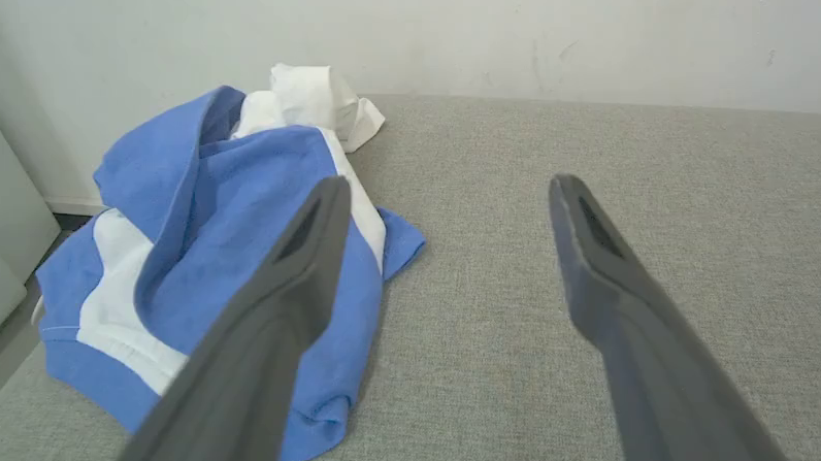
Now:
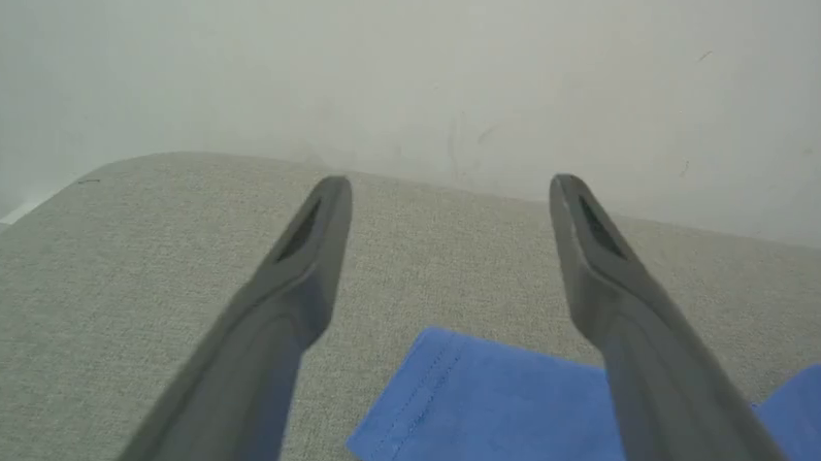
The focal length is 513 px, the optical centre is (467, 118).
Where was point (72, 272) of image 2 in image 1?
hidden
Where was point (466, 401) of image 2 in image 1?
hidden
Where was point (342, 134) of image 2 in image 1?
[437, 66]
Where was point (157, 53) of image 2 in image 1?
[270, 15]
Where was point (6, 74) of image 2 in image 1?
[152, 52]
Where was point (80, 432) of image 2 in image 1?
hidden
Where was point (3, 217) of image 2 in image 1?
hidden
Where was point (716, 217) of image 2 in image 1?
[806, 103]
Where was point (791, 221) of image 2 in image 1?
out of view
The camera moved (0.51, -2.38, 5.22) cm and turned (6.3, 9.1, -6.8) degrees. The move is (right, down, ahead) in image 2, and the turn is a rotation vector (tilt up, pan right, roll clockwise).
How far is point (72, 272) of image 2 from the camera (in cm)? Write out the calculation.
In image 1: hidden, so can't triangulate
Estimated depth ≈ 29.0 cm
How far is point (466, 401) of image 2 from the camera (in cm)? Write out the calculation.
In image 1: hidden, so can't triangulate
Estimated depth ≈ 23.0 cm
